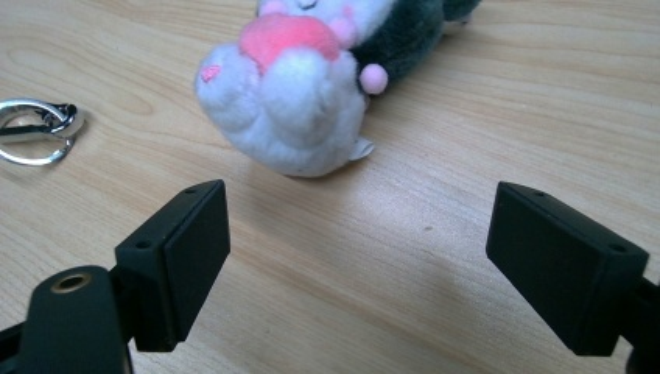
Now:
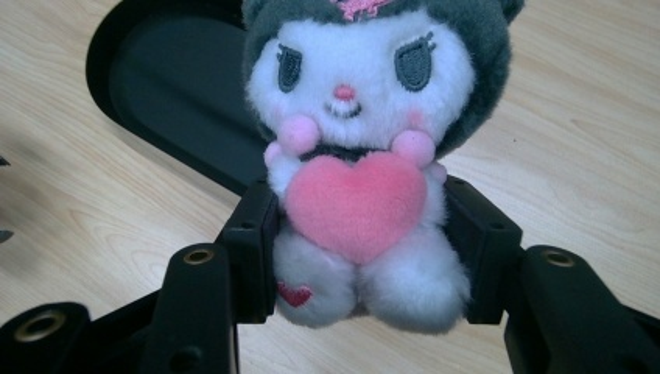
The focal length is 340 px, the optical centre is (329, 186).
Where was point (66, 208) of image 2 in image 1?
out of view
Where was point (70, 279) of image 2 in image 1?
out of view
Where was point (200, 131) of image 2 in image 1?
out of view
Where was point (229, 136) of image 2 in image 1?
out of view
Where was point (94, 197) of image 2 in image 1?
out of view
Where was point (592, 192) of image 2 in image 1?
out of view
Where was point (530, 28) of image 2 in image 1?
out of view
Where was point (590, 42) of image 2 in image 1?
out of view
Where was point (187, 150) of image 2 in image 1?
out of view
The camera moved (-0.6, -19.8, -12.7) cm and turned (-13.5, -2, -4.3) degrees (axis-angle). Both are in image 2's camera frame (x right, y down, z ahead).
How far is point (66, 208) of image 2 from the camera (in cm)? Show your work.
Match in image 1: out of view, so can't triangulate
Depth by eye ≈ 31.2 cm
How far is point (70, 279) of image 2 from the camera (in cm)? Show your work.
Match in image 1: out of view, so can't triangulate
Depth by eye ≈ 29.7 cm
